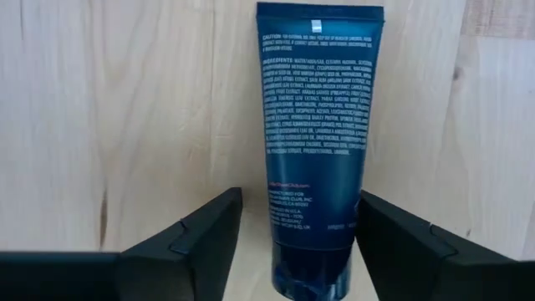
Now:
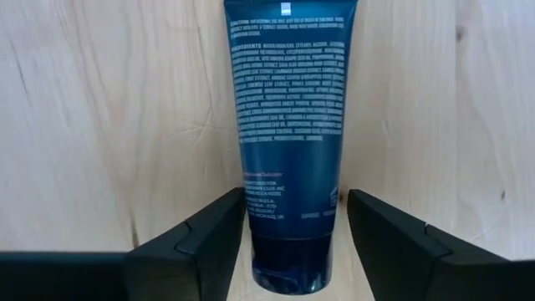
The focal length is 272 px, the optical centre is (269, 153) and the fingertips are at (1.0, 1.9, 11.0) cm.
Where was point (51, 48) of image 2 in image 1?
out of view
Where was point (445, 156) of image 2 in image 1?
[424, 186]
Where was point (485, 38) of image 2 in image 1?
[478, 82]
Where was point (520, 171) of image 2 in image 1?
[487, 213]
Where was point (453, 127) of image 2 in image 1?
[436, 160]
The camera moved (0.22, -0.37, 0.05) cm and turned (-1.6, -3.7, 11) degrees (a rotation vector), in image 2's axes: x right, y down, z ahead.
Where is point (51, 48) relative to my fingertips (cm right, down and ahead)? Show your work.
Match in image 1: out of view, so can't triangulate
Estimated depth: about 9.5 cm
Right of the camera = (x - centre x) * depth / focal length = (51 - 269) * 9.5 / 272 = -7.6 cm
Down from the camera = (y - centre y) * depth / focal length = (48 - 153) * 9.5 / 272 = -3.7 cm
From the fingertips = (right, down, depth) - fingertips = (-7.6, -3.7, 9.5) - (1.0, 1.9, 11.0) = (-8.6, -5.6, -1.5) cm
Is that point where the fingertips would close? no
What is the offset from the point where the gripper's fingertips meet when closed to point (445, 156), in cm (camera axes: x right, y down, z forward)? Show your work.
Match in image 1: (424, 186)
Lens distortion: small
With the camera's turn undone = (424, 186) rotated by (1.6, 3.7, -11) degrees = (451, 146)
Parallax in y = 146 - 156 = -10 px
Pixels from centre = 146 - 153 = -7 px
Depth = (focal length * move down - pixels from centre * move ahead) / parallax = (272 * (-0.37) - (-7) * 0.05) / (-10) = (-100.64 - (-0.35)) / (-10) = -100.29 / (-10) = 10.0 cm
Right of the camera = (x - centre x) * depth / focal length = (445 - 269) * 10.0 / 272 = 6.5 cm
Down from the camera = (y - centre y) * depth / focal length = (156 - 153) * 10.0 / 272 = 0.1 cm
From the fingertips = (right, down, depth) - fingertips = (6.5, 0.1, 10.0) - (1.0, 1.9, 11.0) = (5.5, -1.8, -1.0) cm
Is that point where the fingertips would close? no
